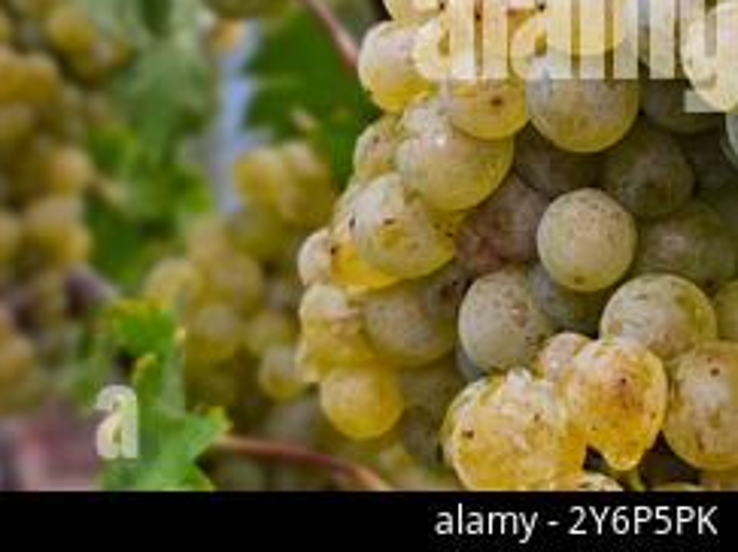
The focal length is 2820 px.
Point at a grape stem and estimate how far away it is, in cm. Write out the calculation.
Position in the image: (302, 459)
Edge pixels: (220, 438), (390, 486)
Apparent size = √((390 - 220)² + (486 - 438)²) = 177 px
Physical size ≈ 3.1 cm
Distance from the camera = focal length · physical size / apparent size = 2820 · 3.1 / 177 = 49.4 cm
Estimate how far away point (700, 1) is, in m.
0.361
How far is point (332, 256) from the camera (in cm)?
39.8
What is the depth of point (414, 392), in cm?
40.2
